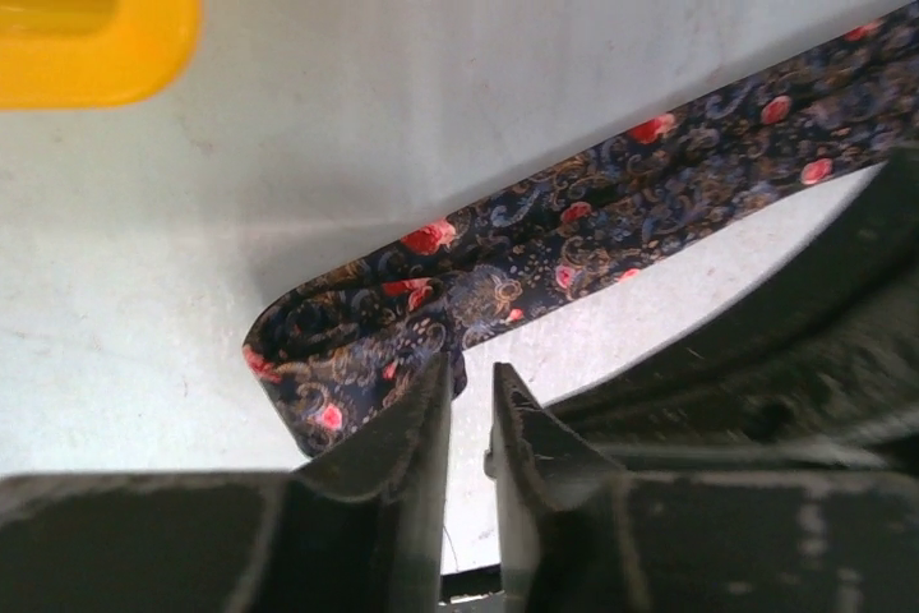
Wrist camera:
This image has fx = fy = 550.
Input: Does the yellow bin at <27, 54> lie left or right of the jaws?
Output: left
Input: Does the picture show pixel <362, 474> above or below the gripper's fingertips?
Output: Below
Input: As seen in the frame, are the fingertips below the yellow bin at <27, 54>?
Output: Yes
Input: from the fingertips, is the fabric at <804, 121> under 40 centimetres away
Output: Yes
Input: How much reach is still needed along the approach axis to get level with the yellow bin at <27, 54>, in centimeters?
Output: 0.9
